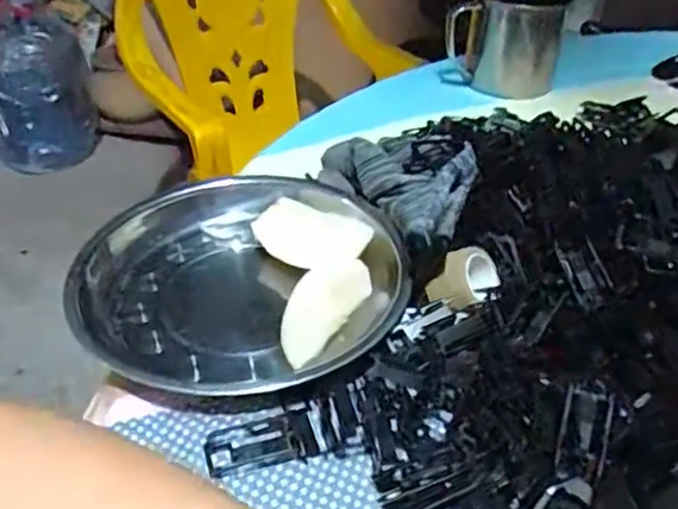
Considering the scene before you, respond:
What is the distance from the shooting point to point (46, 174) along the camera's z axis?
2307 millimetres

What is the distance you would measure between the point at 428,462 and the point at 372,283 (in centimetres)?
12.4

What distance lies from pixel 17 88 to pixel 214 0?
3.355 feet

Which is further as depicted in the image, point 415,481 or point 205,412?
point 205,412

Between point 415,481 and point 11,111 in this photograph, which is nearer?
point 415,481

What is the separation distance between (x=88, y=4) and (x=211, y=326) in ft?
8.08

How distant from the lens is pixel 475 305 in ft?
1.17

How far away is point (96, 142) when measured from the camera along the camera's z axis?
2.35 m

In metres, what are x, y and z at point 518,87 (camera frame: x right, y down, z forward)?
(0.182, -0.170, 0.693)

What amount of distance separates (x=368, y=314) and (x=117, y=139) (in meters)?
2.20

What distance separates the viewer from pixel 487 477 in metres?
0.29

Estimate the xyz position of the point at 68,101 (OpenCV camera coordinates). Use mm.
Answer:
(-887, -501, 2236)

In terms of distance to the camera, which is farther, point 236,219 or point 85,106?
point 85,106

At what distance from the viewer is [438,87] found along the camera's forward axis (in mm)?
706

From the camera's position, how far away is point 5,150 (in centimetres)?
218.1

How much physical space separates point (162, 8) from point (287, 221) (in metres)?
1.12

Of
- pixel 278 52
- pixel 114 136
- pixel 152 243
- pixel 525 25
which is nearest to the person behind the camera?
pixel 152 243

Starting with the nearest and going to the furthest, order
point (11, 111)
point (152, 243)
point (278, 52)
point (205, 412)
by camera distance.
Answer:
1. point (205, 412)
2. point (152, 243)
3. point (278, 52)
4. point (11, 111)

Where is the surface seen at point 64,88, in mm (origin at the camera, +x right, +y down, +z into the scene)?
(-881, -533, 2192)

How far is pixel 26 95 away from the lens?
215.2cm

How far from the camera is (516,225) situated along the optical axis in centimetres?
39.4

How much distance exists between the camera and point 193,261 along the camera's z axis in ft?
1.41

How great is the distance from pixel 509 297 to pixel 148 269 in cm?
21.6
